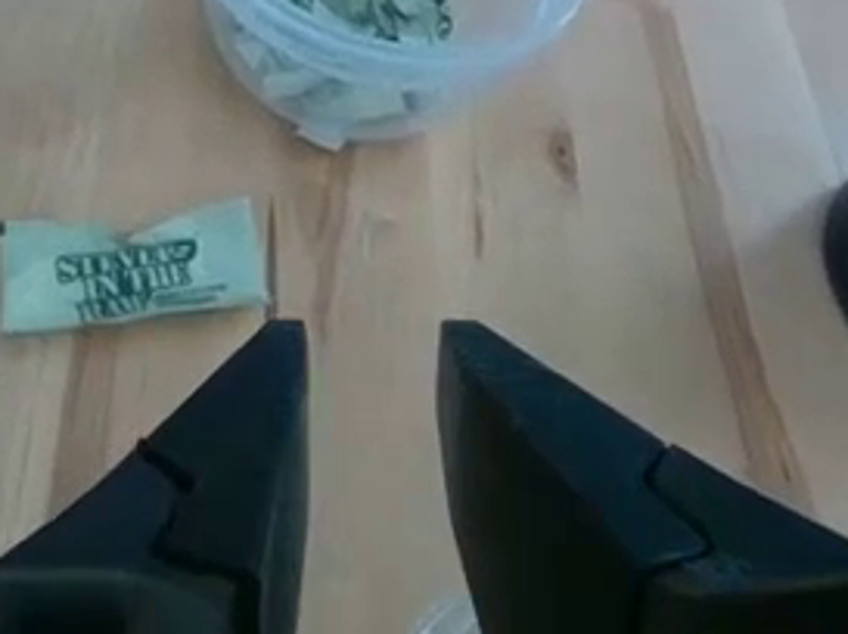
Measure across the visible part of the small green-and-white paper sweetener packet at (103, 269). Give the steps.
Physical size ≈ 6.1 cm
Edges: (0, 279), (262, 254)
Apparent size = √((262 - 0)² + (279 - 254)²) = 263 px
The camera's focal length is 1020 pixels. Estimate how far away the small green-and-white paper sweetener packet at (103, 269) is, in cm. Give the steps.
Depth = focal length × physical size / apparent size = 1020 × 6.1 / 263 = 23.7 cm
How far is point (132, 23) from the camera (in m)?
0.282
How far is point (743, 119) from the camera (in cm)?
31.0
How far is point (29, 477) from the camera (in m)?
0.210
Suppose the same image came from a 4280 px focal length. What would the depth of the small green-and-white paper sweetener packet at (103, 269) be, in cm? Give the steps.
Depth = focal length × physical size / apparent size = 4280 × 6.1 / 263 = 99.3 cm
